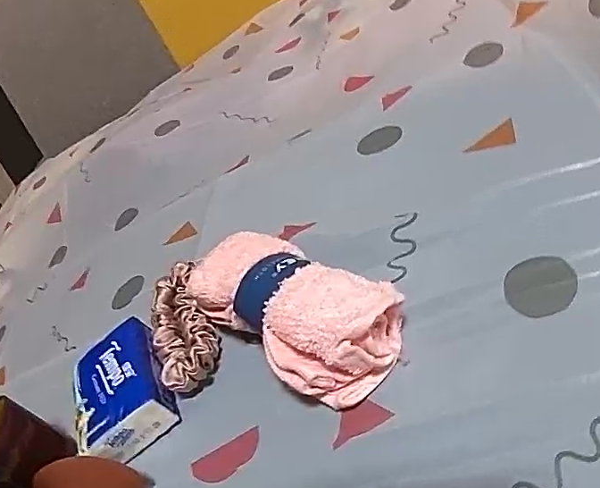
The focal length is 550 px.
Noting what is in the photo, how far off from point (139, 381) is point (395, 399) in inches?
5.07

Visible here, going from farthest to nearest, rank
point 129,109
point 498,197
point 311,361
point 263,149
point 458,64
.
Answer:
1. point 129,109
2. point 263,149
3. point 458,64
4. point 498,197
5. point 311,361

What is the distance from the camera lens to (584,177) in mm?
236

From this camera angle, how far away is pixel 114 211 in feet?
1.853

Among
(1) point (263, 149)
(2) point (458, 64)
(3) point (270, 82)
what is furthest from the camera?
(3) point (270, 82)

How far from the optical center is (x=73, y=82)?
96.7 cm

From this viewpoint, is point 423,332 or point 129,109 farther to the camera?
point 129,109

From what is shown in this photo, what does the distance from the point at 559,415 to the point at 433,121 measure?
21.5cm

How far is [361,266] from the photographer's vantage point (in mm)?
269

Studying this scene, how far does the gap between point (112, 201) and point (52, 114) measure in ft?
1.896

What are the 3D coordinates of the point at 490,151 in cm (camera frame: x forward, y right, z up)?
(28.4, 10.0, 5.4)

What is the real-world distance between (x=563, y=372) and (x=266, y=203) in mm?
230

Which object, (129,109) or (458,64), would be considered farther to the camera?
(129,109)

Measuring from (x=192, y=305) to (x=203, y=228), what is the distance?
0.096 meters

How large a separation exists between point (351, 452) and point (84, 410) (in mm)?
150

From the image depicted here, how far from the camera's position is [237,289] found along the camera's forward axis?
25.1 centimetres

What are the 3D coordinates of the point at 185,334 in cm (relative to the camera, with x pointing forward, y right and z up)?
(28.2, -6.0, -4.6)

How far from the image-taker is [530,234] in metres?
0.228

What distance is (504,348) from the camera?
195 millimetres

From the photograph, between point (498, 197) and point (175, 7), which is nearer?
point (498, 197)

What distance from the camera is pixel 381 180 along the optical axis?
0.314 metres

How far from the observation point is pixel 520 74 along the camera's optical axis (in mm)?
319

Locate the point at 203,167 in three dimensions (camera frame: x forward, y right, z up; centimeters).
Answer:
(51.5, -9.1, 7.4)
